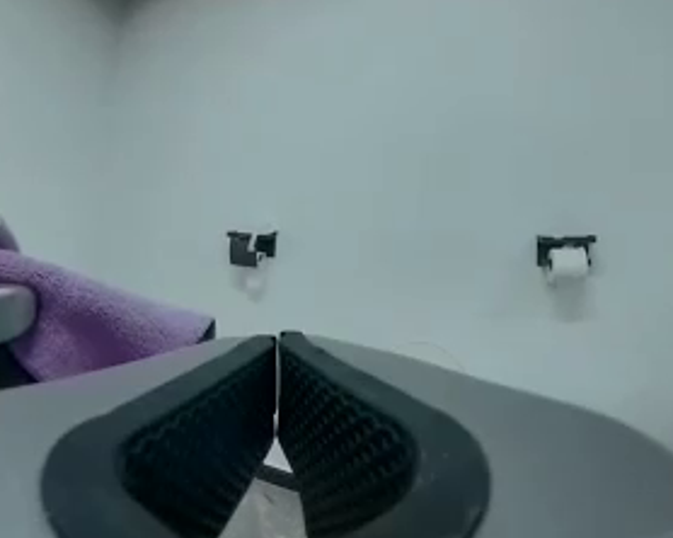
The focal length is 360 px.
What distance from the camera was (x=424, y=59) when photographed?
46.32 inches

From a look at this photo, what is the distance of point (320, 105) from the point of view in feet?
4.351

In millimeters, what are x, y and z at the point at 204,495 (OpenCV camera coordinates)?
(-29, 56, 83)

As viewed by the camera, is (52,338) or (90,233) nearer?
(52,338)

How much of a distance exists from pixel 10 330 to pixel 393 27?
57.51 inches

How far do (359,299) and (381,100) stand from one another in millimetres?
732

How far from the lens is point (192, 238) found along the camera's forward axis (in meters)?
1.602

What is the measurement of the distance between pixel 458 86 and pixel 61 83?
193.5 cm

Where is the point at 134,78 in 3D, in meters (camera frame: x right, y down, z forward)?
(-1.139, -1.027, 1.653)

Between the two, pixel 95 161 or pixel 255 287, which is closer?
pixel 255 287

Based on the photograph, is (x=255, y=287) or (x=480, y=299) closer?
(x=480, y=299)

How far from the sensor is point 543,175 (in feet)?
3.662

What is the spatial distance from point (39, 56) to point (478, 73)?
80.54 inches

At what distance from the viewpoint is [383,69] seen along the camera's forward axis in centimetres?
122.7

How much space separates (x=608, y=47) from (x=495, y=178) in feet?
2.014

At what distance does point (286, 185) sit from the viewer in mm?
1414

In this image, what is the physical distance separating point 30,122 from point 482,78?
2.040 metres

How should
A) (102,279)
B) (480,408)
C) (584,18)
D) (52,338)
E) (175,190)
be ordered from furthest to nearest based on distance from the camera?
1. (102,279)
2. (175,190)
3. (584,18)
4. (52,338)
5. (480,408)

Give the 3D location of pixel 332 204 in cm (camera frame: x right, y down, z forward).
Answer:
(-1.1, -23.6, 136.0)

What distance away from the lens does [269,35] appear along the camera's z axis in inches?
53.38

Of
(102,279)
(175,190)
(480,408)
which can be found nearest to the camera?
(480,408)

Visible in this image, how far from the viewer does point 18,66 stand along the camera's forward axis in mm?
1161

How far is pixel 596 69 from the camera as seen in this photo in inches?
39.22
